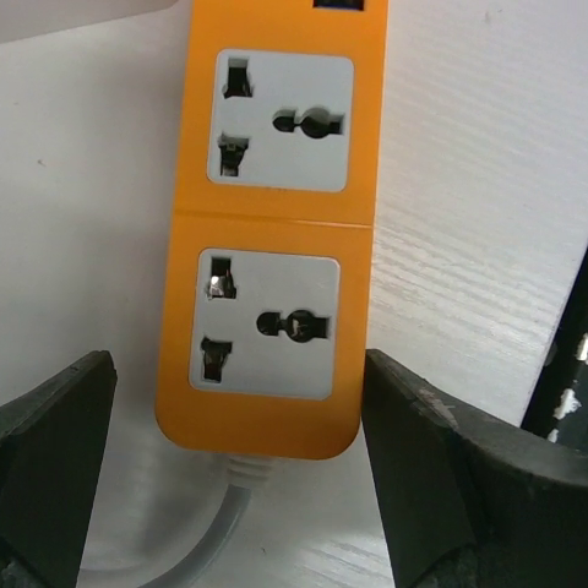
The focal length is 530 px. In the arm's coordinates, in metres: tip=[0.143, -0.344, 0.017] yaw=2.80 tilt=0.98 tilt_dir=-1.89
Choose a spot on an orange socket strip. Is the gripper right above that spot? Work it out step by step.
Orange socket strip: at (275, 196)
Going straight down, the gripper lands at: (235, 361)
Offset right in the image ≈ 0.011 m
Offset up in the image ≈ 0.040 m
Image right, in the arm's axes = (cos(yaw), sin(yaw)) = (cos(2.80), sin(2.80)) = (-0.942, 0.335)
Image up, in the arm's axes = (-sin(yaw), cos(yaw)) = (-0.335, -0.942)
Move = offset right × image right + offset up × image up = 0.011 × (-0.942, 0.335) + 0.040 × (-0.335, -0.942) = (-0.024, -0.034) m
Target = tip + move = (0.143, -0.344) + (-0.024, -0.034) = (0.119, -0.378) m
Distance to move = √((-0.024)² + (-0.034)²) = 0.042 m
Lined up (within 0.02 m)? 0.042 ≥ 0.02, so no
